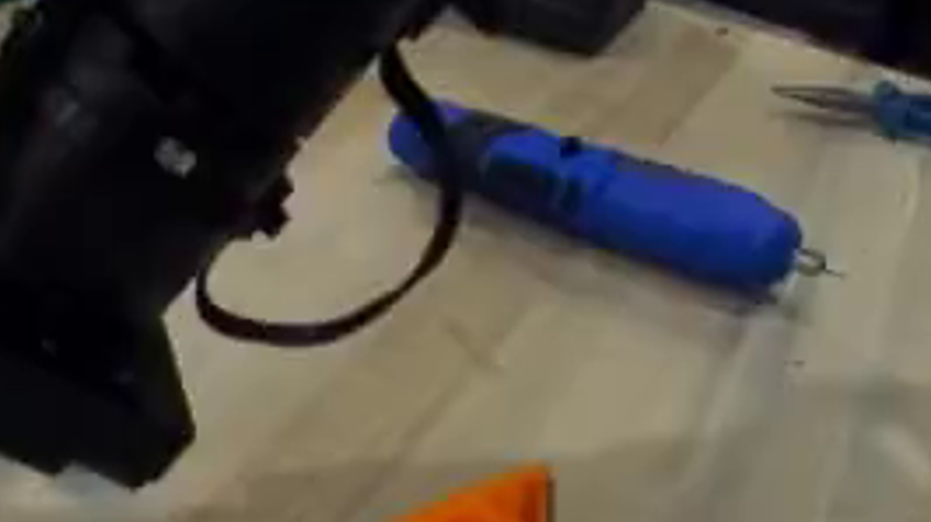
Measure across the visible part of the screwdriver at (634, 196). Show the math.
Real span ~ 4.3 cm
Opposite edges: (618, 250), (644, 163)
Span in pixels = sqrt((644 - 618)**2 + (250 - 163)**2) = 91 px
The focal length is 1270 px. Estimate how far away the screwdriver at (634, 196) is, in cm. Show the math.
Depth = focal length * real span / span in pixels = 1270 * 4.3 / 91 = 60.0 cm
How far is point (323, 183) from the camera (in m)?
0.619
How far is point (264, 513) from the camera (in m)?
0.415
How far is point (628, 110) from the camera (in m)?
0.776
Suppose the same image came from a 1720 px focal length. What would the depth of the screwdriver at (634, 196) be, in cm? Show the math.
Depth = focal length * real span / span in pixels = 1720 * 4.3 / 91 = 81.3 cm
